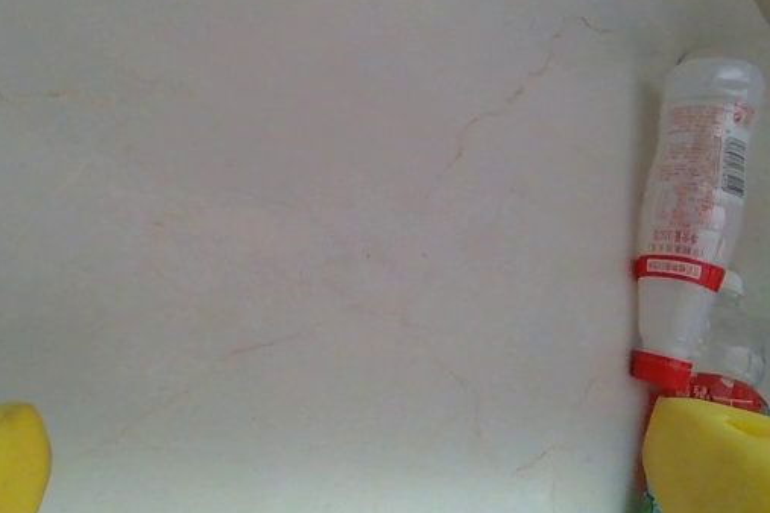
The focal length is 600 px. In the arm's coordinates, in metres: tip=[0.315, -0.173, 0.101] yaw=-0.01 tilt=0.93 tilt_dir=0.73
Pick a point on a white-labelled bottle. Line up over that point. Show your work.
White-labelled bottle: at (714, 96)
Spot straight below the gripper: (116, 377)
Gap right in the image ≈ 0.340 m
Gap up in the image ≈ 0.132 m
Image right, in the arm's axes = (cos(yaw), sin(yaw)) = (cos(-0.01), sin(-0.01)) = (1.000, -0.010)
Image up, in the arm's axes = (-sin(yaw), cos(yaw)) = (0.010, 1.000)
Move = gap right × image right + gap up × image up = 0.340 × (1.000, -0.010) + 0.132 × (0.010, 1.000) = (0.341, 0.129) m
Target = tip + move = (0.315, -0.173) + (0.341, 0.129) = (0.656, -0.044) m
Distance to move = √(0.341² + 0.129²) = 0.365 m
Lined up already (within 0.02 m)? 0.365 ≥ 0.02, so no
